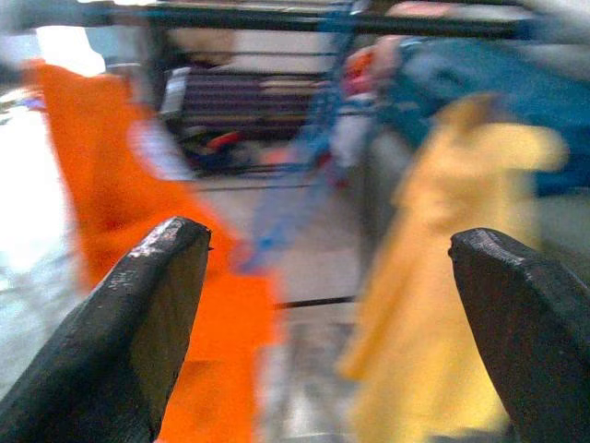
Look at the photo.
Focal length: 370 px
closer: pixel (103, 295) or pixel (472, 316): Pixel (103, 295).
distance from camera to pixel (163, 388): 7.5 centimeters.
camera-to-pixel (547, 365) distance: 6.5 centimeters.
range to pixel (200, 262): 9.5 centimeters.
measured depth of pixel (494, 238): 8.9 centimeters.
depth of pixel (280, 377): 92.2 centimeters.
